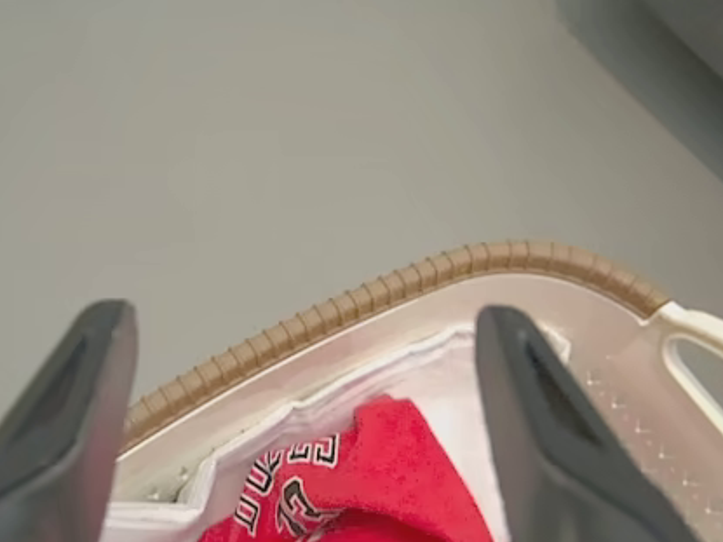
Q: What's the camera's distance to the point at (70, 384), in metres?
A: around 0.092 m
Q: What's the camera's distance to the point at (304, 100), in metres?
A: around 0.523 m
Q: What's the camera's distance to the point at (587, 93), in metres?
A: around 0.554 m
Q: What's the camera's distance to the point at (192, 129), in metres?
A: around 0.501 m
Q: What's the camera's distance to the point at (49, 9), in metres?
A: around 0.537 m
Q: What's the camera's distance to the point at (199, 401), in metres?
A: around 0.273 m
